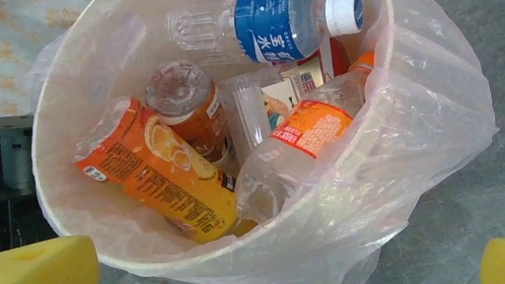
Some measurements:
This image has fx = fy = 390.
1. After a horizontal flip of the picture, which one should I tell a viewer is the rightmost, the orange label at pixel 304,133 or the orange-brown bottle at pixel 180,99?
The orange-brown bottle
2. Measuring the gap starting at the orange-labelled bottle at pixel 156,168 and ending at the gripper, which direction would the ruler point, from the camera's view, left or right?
Right
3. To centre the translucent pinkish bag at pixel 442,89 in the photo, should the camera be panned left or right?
Right
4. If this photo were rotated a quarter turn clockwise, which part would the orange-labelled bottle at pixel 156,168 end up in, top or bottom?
Top
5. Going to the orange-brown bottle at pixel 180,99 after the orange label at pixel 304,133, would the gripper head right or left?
Left
